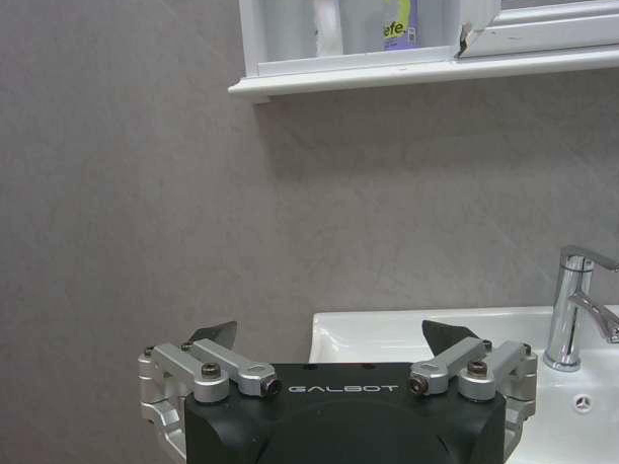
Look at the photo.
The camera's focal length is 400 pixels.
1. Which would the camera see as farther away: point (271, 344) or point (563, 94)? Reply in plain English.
Of point (271, 344) and point (563, 94), the one farther from the camera is point (271, 344).
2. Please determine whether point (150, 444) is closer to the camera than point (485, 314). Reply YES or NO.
NO.
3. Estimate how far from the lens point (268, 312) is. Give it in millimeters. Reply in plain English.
The distance between the lens and point (268, 312) is 734 mm.
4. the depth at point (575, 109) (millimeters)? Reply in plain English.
The distance from the camera to point (575, 109) is 603 mm.
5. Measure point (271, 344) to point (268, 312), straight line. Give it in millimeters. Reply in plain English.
From point (271, 344) to point (268, 312) it is 67 mm.
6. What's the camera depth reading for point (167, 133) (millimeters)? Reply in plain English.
Relative to the camera, point (167, 133) sits at a depth of 678 mm.
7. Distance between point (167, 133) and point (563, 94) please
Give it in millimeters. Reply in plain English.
The 3D distance between point (167, 133) and point (563, 94) comes to 631 mm.
